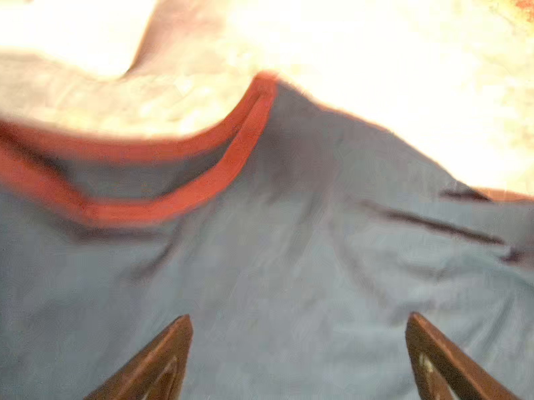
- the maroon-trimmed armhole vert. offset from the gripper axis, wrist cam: Up 2.6 cm
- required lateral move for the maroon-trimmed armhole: Left
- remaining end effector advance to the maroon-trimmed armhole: 8.8 cm
